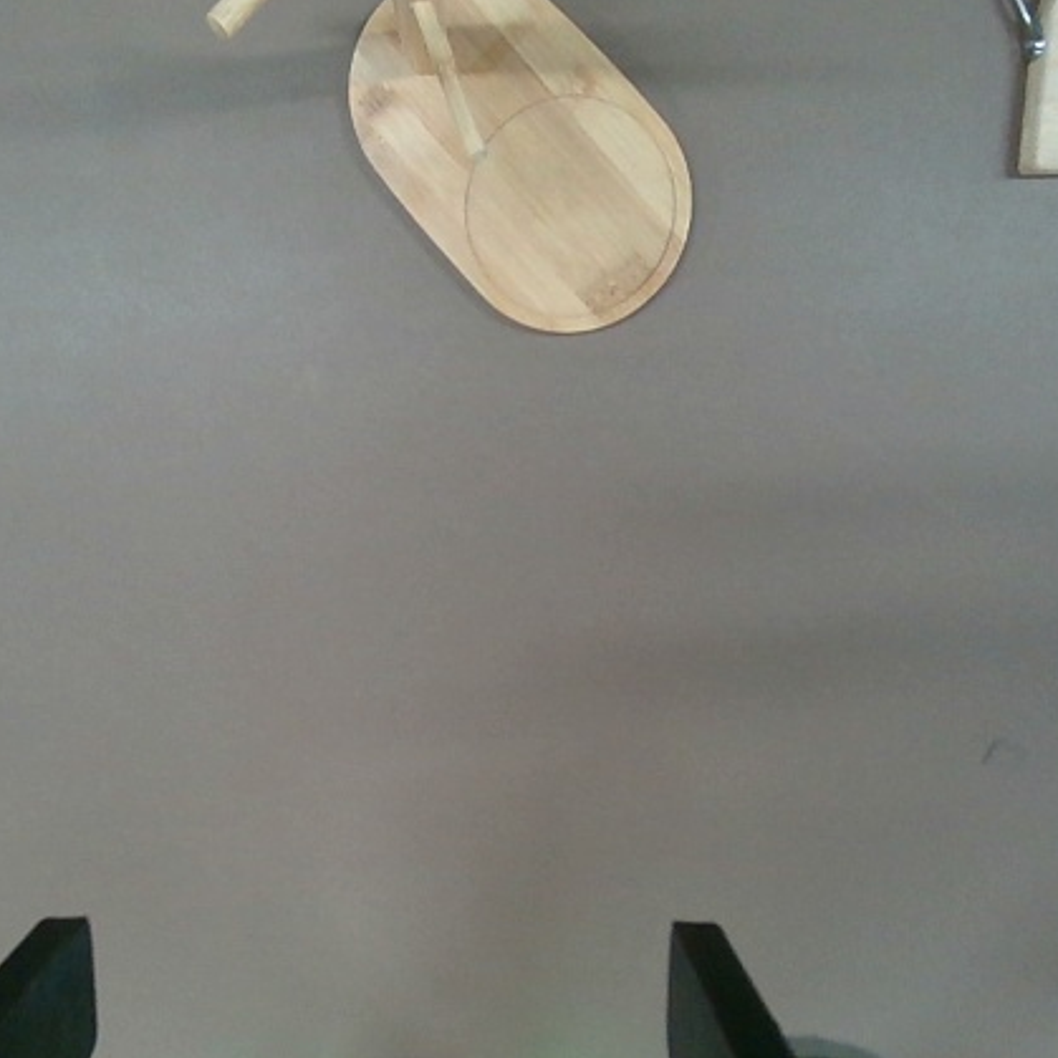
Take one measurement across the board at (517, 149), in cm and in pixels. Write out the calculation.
Actual span ~ 13.6 cm
Opposite edges: (425, 229), (614, 66)
Span in pixels = sqrt((614 - 425)**2 + (229 - 66)**2) = 250 px
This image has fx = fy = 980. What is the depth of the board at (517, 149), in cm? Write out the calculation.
Distance = focal length * actual span / span in pixels = 980 * 13.6 / 250 = 53.3 cm
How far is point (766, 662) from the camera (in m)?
0.62
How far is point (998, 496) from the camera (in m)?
0.60
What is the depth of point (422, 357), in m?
0.59
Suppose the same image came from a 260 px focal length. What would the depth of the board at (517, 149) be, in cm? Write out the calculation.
Distance = focal length * actual span / span in pixels = 260 * 13.6 / 250 = 14.1 cm
